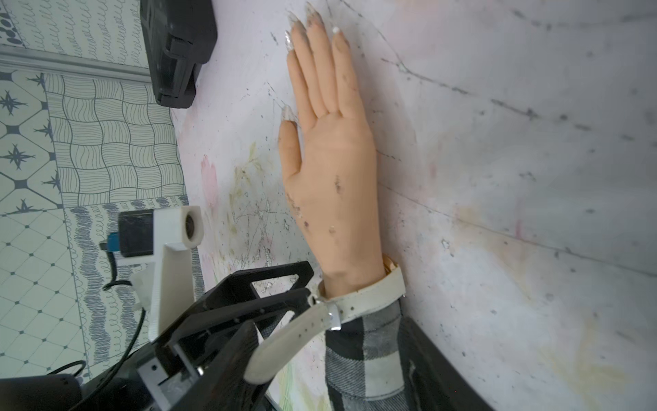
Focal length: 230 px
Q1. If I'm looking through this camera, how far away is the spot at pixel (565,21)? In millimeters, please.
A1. 90

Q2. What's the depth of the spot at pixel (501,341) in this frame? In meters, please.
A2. 0.121

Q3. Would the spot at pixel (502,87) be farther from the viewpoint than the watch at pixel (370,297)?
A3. no

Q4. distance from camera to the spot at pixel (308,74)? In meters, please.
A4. 0.166

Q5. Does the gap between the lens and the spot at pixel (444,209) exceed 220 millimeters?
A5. no

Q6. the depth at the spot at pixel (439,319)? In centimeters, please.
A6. 14.5

